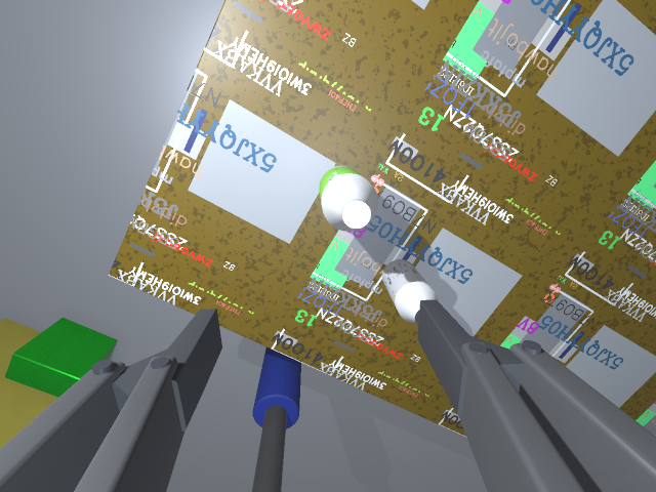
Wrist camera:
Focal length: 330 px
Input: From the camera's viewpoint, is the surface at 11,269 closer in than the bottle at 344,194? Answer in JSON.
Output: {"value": false}
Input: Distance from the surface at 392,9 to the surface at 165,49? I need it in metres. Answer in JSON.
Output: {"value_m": 1.07}
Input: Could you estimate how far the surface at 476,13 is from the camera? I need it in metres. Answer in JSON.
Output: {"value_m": 0.46}
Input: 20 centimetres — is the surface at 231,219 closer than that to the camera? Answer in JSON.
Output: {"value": false}
